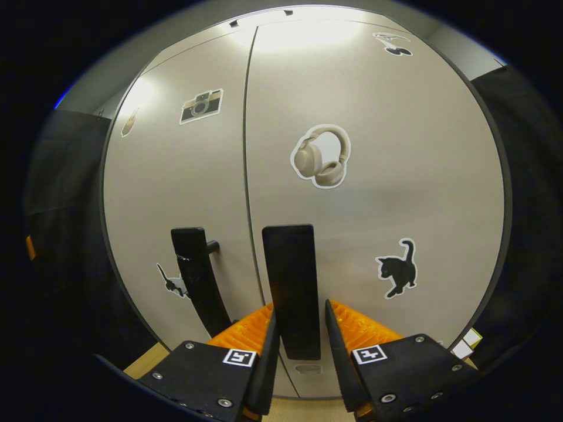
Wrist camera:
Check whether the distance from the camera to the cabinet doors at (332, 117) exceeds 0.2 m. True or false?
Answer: False
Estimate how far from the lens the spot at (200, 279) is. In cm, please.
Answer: 11.2 cm
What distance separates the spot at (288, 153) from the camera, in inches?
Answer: 5.4 in
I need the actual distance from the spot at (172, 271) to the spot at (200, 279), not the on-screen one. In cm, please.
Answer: 8.6 cm
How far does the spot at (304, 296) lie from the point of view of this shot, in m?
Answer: 0.109 m
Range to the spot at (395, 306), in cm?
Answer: 12.8 cm
